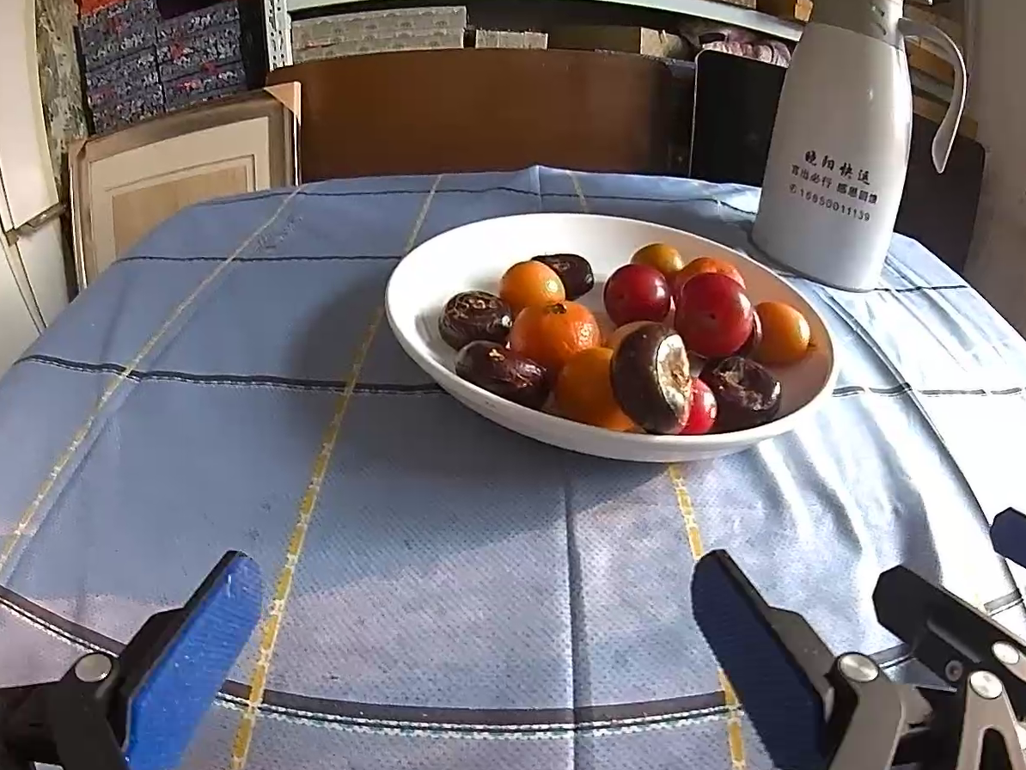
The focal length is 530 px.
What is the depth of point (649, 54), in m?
0.97
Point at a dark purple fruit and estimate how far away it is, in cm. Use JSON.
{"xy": [475, 315], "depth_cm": 27.0}
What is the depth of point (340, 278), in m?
0.38
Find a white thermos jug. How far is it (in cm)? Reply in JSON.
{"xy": [843, 125], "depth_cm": 31.4}
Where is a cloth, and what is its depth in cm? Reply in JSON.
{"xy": [504, 746], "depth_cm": 13.9}
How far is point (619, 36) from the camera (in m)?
0.97
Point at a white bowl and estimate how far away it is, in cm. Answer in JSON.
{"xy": [471, 257], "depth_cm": 34.8}
